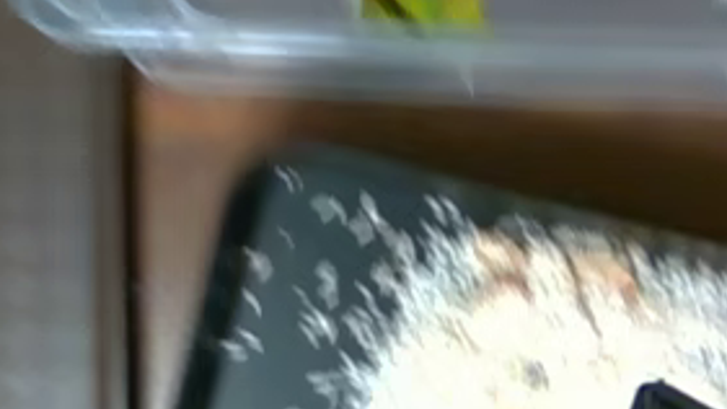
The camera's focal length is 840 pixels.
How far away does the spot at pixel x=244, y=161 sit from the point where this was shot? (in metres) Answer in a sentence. The depth is 0.298 meters.
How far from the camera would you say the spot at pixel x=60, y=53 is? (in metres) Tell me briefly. Looks like 0.294 meters.
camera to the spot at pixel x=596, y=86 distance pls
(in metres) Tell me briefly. 0.299 meters or so.
